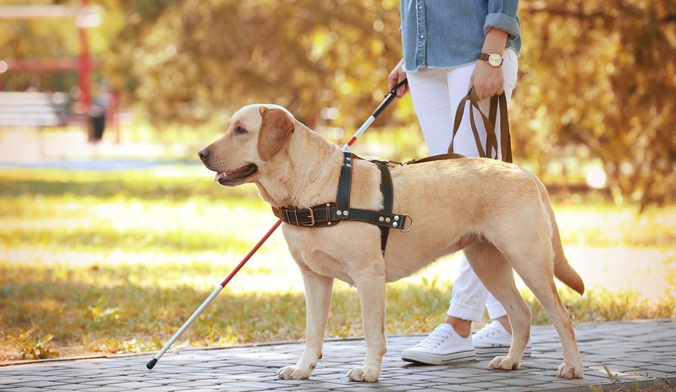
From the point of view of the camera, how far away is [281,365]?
10.6m

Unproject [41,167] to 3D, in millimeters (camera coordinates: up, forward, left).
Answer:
(700, 47031, 7390)

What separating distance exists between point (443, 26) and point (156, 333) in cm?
357

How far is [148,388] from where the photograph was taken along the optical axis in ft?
30.2

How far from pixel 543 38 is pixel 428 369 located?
570 inches

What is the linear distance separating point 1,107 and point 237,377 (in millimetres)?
47902

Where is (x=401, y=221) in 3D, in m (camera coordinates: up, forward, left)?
(-0.13, 9.34, -0.32)

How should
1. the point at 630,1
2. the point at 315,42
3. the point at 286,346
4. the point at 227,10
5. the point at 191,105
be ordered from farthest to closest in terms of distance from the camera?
1. the point at 191,105
2. the point at 227,10
3. the point at 315,42
4. the point at 630,1
5. the point at 286,346

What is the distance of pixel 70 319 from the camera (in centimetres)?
1376

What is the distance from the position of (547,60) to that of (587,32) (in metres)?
0.95

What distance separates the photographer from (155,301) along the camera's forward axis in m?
15.0

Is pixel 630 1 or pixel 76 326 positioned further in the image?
pixel 630 1

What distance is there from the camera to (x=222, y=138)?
9328 millimetres

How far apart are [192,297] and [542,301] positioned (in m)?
5.88

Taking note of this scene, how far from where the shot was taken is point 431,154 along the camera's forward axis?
11.2 m

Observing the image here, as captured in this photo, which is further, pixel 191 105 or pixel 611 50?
pixel 191 105

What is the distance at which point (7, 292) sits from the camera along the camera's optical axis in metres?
15.7

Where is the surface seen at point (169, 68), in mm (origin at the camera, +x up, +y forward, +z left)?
(2695, 39750, 3544)

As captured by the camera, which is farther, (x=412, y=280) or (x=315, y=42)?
(x=315, y=42)

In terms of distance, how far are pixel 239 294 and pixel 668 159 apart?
912 cm

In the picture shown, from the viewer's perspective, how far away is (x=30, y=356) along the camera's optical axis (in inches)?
445

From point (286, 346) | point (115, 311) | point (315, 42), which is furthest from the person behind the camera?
point (315, 42)

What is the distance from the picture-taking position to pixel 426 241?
9.60m
